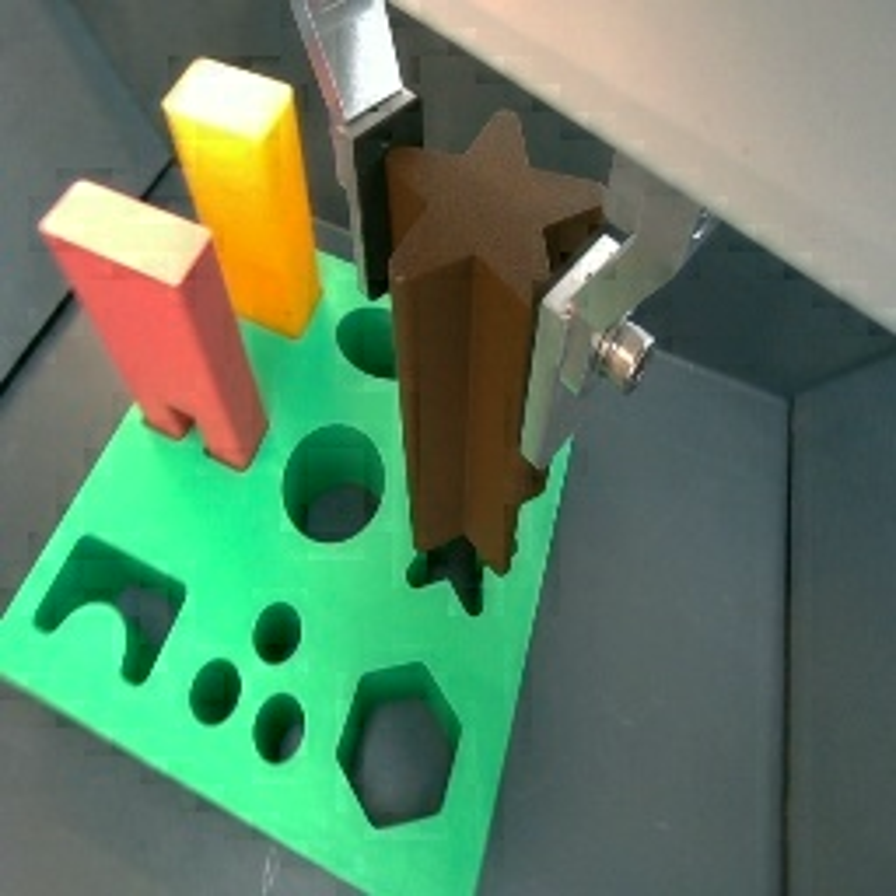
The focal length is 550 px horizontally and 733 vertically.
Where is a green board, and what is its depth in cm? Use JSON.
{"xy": [264, 708], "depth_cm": 24.0}
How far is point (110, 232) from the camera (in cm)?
20.8
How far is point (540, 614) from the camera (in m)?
0.31
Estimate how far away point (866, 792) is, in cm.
25.0
